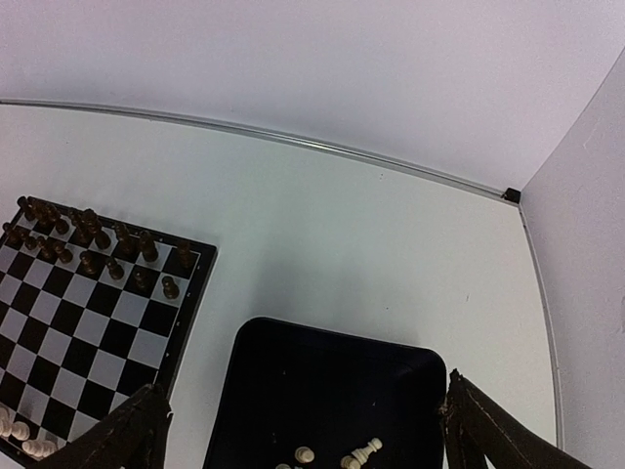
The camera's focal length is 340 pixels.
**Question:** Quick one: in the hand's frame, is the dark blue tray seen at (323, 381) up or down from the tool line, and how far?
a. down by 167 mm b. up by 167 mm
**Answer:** a. down by 167 mm

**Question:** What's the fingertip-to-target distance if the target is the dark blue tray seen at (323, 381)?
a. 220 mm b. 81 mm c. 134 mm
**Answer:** a. 220 mm

